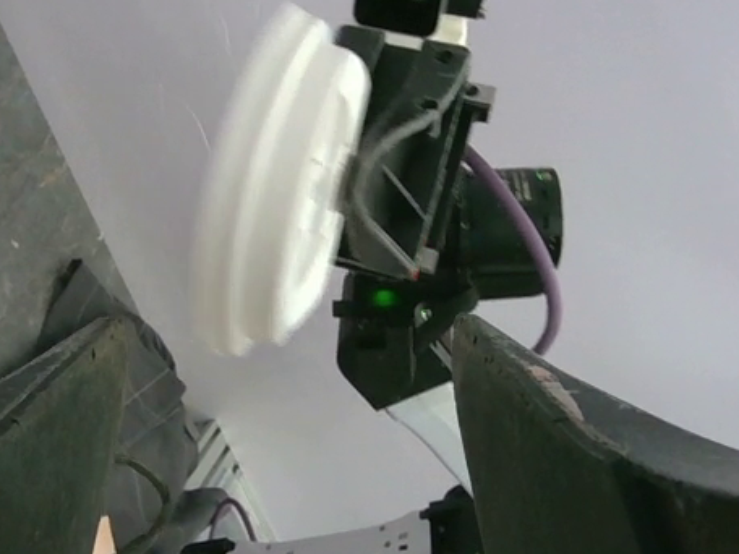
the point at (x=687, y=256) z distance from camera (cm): 79
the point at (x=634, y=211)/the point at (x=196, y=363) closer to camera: point at (x=634, y=211)
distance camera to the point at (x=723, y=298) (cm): 80
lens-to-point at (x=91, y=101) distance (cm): 83
